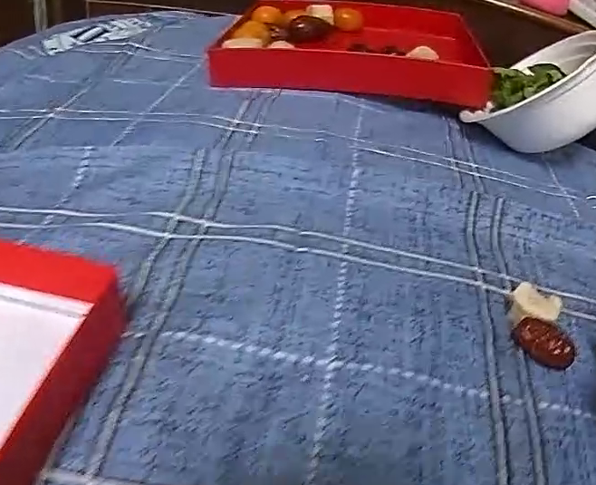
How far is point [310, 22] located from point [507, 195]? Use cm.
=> 31.3
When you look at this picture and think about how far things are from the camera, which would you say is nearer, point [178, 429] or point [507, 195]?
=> point [178, 429]
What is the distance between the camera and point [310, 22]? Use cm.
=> 56.4
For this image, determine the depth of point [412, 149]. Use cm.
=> 39.3
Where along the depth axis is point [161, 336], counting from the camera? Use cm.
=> 20.9
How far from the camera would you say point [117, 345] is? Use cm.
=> 20.4
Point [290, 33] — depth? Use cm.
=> 55.9
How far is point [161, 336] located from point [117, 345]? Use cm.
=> 1.8
